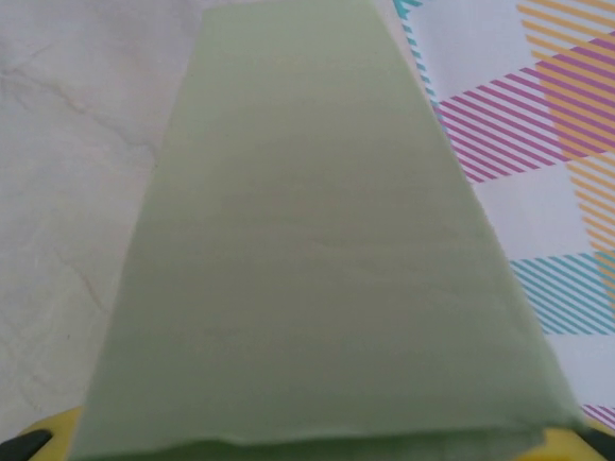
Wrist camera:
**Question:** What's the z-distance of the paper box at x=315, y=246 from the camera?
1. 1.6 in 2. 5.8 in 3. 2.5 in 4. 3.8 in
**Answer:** 3

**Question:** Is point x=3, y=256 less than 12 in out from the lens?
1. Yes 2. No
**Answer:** 1

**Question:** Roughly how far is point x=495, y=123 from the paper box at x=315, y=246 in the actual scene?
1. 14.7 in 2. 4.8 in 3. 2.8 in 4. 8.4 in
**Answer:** 1

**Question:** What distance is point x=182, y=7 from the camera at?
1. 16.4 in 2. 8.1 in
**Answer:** 2

